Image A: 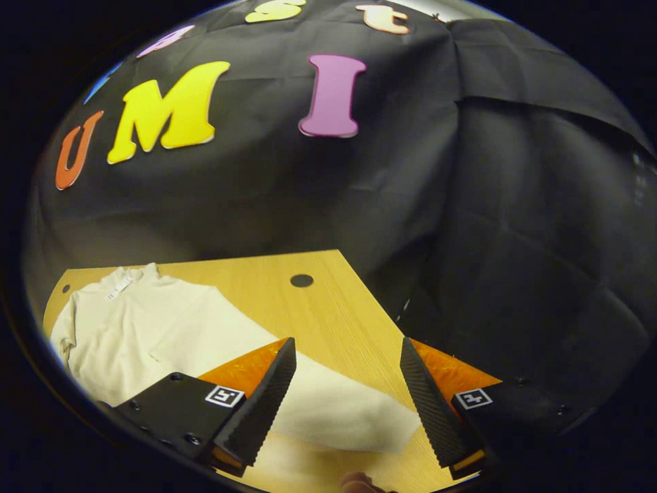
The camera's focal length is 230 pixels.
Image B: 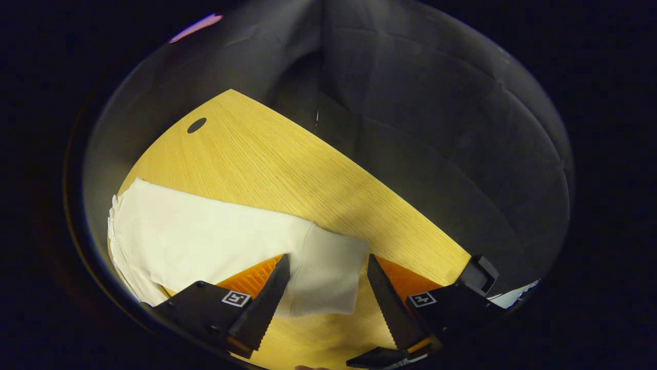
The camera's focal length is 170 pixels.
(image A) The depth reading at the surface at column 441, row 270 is 68 centimeters.
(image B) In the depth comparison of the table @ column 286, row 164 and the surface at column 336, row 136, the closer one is the table @ column 286, row 164.
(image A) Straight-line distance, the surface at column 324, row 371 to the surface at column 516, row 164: 73 centimeters.
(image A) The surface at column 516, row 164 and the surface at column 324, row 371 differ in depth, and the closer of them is the surface at column 324, row 371.
